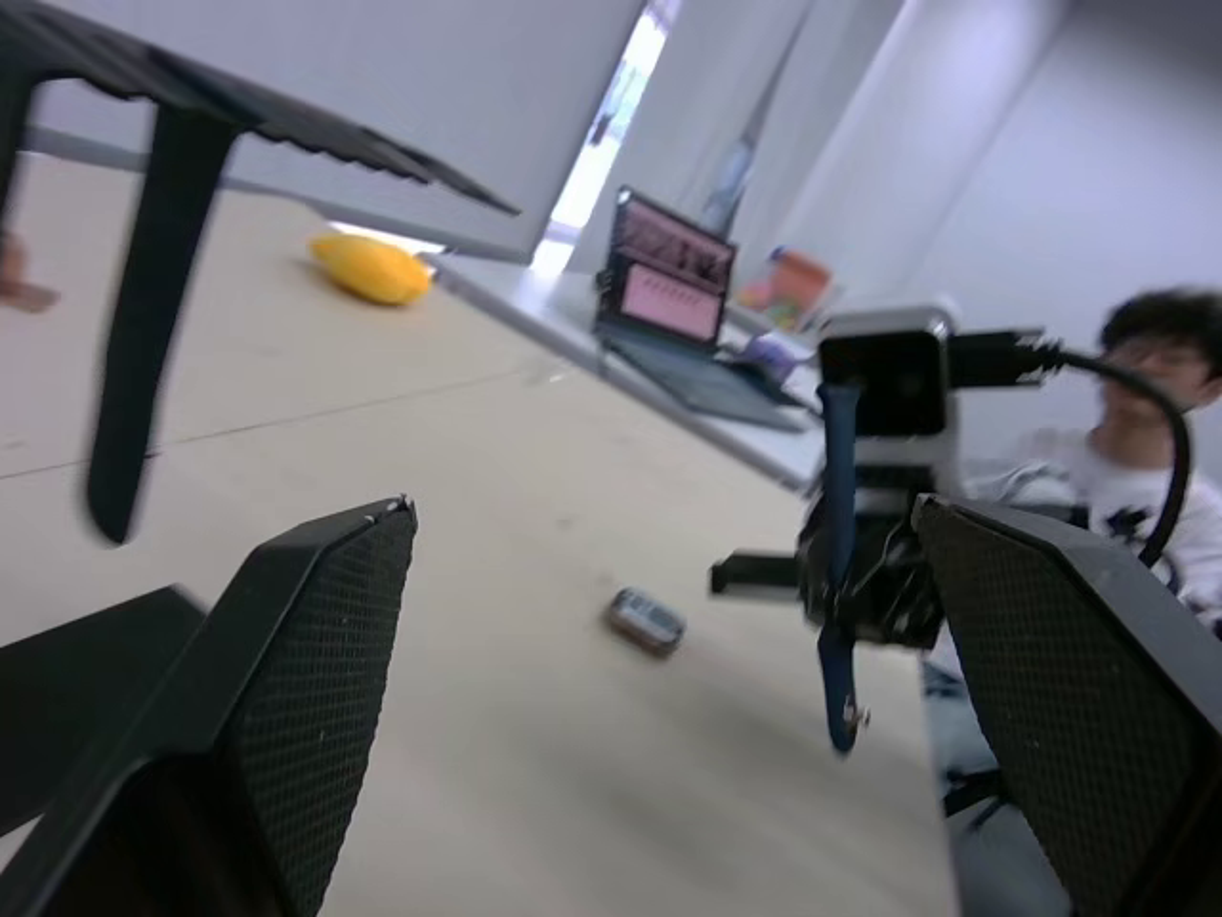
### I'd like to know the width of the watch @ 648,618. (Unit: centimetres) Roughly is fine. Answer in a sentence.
Measured across, the watch @ 648,618 comes to 4 cm.

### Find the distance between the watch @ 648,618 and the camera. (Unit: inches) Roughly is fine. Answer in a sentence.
From the lens, the watch @ 648,618 is about 14 in away.

